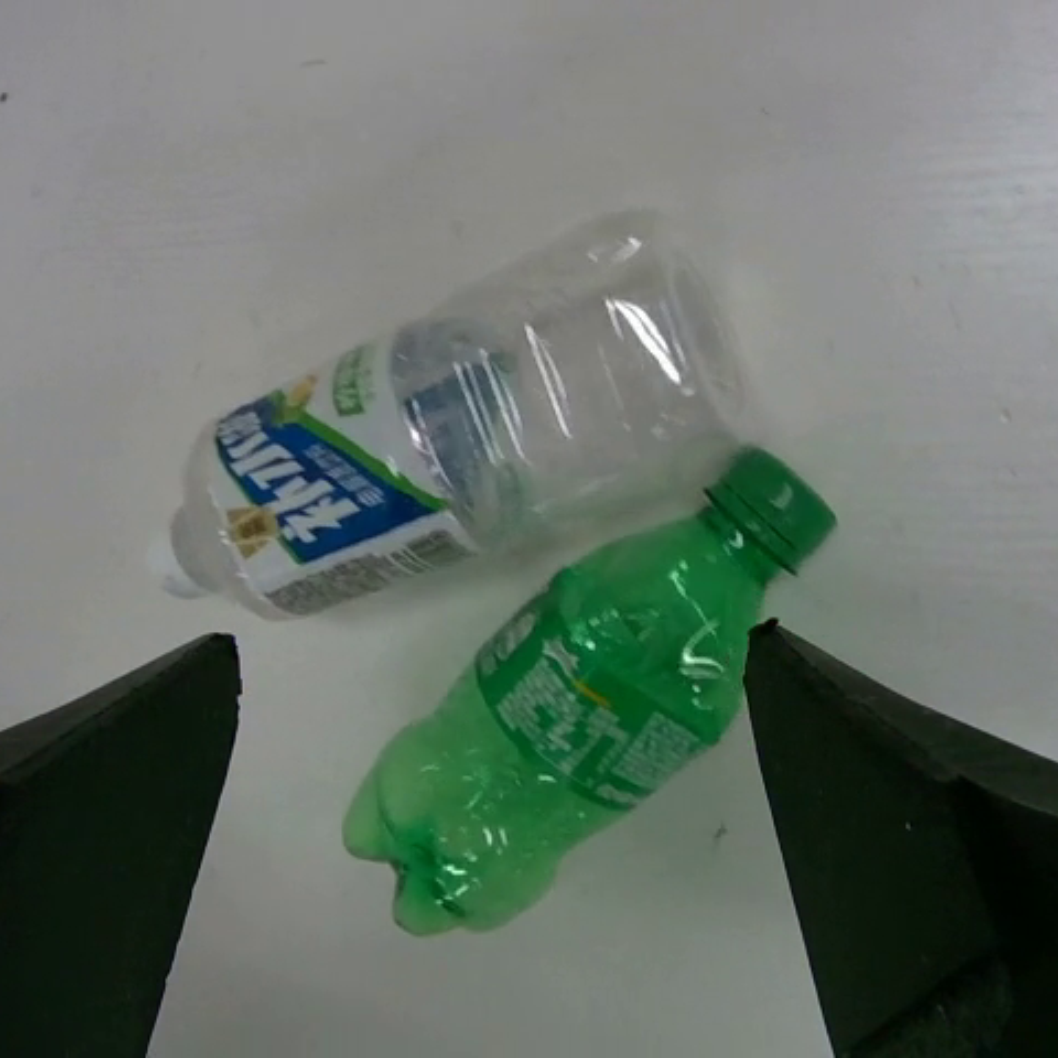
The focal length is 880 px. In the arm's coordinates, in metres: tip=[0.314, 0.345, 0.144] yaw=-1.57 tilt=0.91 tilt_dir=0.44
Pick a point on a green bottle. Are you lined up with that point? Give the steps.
Green bottle: at (609, 682)
Spot straight below the gripper: (649, 589)
Offset right in the image ≈ -0.006 m
Offset up in the image ≈ -0.021 m
Image right, in the arm's axes = (cos(yaw), sin(yaw)) = (cos(-1.57), sin(-1.57)) = (0.001, -1.000)
Image up, in the arm's axes = (-sin(yaw), cos(yaw)) = (1.000, 0.001)
Move = offset right × image right + offset up × image up = -0.006 × (0.001, -1.000) + (-0.021) × (1.000, 0.001) = (-0.021, 0.006) m
Target = tip + move = (0.314, 0.345) + (-0.021, 0.006) = (0.293, 0.351) m
Distance to move = √((-0.021)² + 0.006²) = 0.022 m
Lined up (within 0.02 m)? 0.022 ≥ 0.02, so no
